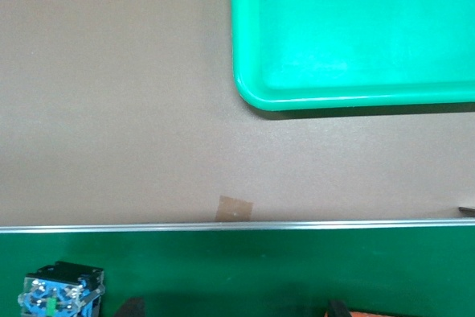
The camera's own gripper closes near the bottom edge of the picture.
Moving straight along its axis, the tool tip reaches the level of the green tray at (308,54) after 114 millimetres.
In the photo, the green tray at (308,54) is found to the right of the gripper.
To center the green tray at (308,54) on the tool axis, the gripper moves 53 millimetres to the right and 164 millimetres up.
